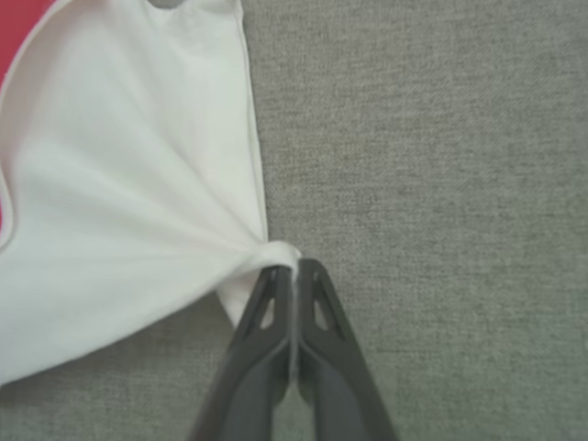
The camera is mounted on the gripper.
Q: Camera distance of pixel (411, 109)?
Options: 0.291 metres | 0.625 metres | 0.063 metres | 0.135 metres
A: 0.135 metres
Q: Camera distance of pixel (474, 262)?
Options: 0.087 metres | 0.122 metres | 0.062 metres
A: 0.122 metres
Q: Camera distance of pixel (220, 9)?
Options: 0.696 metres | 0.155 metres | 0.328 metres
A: 0.155 metres
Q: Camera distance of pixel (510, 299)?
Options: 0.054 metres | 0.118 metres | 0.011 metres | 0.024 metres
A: 0.118 metres
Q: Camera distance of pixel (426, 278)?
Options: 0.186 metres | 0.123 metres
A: 0.123 metres
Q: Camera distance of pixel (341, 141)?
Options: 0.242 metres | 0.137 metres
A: 0.137 metres
